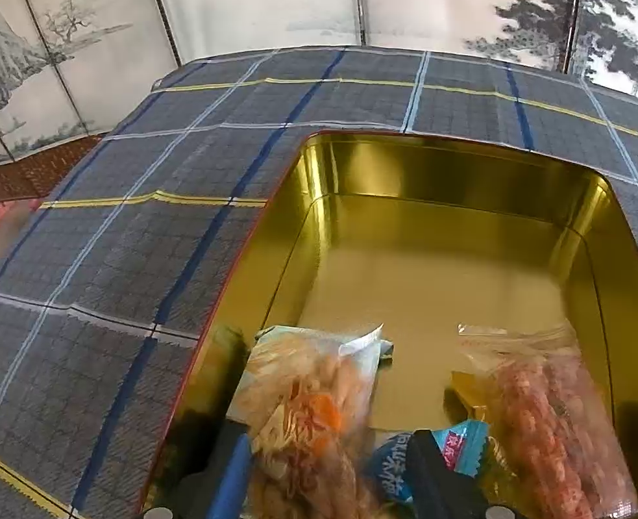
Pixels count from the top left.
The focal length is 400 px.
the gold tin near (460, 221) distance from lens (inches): 9.0
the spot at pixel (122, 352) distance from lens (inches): 7.7
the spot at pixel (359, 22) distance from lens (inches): 33.9
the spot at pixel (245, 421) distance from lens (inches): 5.6
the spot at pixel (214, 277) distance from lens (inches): 8.8
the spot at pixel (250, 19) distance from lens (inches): 34.7
